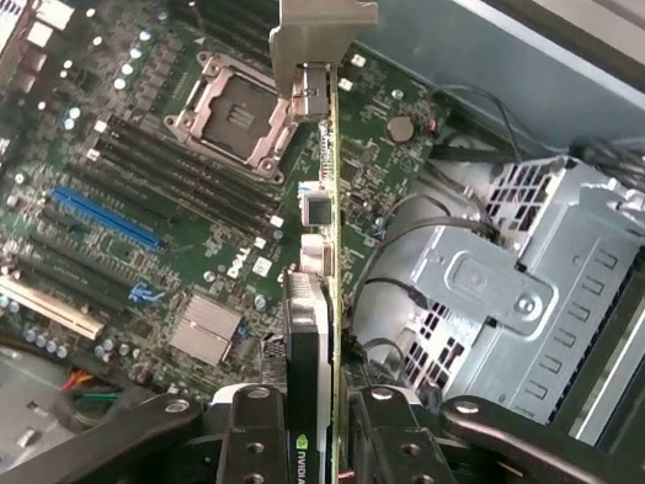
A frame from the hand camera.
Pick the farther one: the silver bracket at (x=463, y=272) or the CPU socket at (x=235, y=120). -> CPU socket
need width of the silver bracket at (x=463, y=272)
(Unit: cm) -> 4.8
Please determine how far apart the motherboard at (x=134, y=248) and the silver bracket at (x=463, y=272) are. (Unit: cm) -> 24.1
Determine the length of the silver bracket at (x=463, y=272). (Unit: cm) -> 8.6
